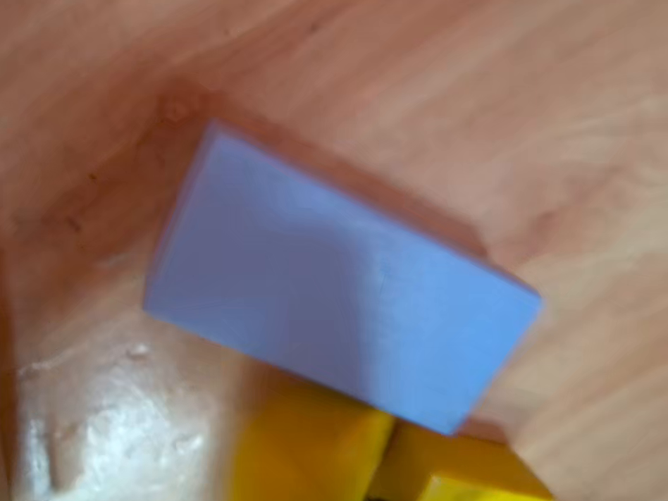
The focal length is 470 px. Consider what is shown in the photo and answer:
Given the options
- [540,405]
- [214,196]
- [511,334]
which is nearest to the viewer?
[214,196]

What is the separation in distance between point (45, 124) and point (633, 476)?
14.9cm

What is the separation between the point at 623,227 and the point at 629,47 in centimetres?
3.1

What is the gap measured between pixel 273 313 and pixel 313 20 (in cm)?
4.3

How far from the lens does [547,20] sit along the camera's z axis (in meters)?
0.09

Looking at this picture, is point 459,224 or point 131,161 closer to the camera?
point 131,161

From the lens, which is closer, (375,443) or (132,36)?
(132,36)

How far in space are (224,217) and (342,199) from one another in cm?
1.7

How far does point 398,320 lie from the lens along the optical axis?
8.2 cm

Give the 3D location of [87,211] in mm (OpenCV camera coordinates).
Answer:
(-42, -6, 73)

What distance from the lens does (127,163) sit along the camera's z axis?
0.07m

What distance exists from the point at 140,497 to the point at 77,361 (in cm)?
3.5

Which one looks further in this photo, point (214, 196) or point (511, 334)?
point (511, 334)

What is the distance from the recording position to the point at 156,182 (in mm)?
75

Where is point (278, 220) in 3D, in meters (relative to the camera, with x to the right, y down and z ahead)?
(-0.009, -0.004, 0.069)

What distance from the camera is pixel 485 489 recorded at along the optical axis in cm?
10.1

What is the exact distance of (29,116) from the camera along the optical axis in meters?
0.07

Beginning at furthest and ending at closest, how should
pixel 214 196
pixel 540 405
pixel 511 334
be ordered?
pixel 540 405
pixel 511 334
pixel 214 196

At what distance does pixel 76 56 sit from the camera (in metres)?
0.07

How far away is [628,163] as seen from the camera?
10.3cm

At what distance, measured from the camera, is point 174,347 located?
87mm

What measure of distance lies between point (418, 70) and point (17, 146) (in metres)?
0.07

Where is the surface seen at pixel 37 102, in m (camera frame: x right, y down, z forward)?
(-0.046, -0.022, 0.066)
